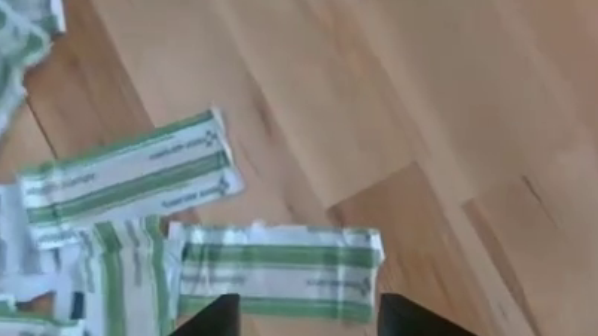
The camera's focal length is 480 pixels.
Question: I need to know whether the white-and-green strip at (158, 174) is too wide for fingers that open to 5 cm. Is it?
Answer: No

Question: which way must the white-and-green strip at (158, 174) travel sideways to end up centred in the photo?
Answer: right

